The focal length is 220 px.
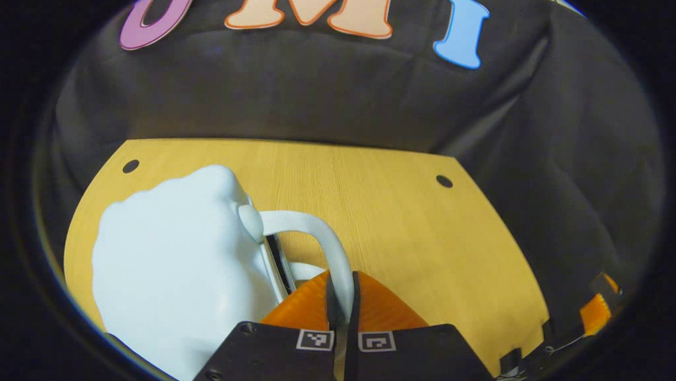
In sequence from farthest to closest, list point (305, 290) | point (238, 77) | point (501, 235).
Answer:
point (501, 235)
point (238, 77)
point (305, 290)

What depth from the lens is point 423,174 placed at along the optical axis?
534 mm

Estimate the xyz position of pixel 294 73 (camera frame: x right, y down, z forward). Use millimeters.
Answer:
(-93, -272, 370)

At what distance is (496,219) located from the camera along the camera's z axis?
0.454 metres

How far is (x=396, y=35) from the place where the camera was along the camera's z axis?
32.3cm

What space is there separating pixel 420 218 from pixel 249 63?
507mm

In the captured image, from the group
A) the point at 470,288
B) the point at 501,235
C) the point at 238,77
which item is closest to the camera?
the point at 470,288

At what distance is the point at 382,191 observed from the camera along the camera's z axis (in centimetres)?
45.4

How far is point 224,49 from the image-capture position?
287 millimetres

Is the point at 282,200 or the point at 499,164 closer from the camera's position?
the point at 282,200

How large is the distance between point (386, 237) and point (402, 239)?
0.099ft

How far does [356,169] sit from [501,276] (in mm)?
439

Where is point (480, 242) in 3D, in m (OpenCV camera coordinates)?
(0.317, 0.134, 0.386)

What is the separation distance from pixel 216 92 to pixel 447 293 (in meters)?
0.639

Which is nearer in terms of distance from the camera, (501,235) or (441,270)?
(441,270)

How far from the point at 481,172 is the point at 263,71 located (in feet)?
2.245

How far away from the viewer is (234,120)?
435 millimetres

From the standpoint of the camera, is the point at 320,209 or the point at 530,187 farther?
the point at 530,187

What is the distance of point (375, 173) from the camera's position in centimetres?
49.5

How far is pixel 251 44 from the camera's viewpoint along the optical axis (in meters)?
0.295

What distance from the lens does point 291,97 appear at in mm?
415

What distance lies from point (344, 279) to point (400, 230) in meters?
0.282

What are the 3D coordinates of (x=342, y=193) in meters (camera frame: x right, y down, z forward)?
(0.010, 0.008, 0.426)
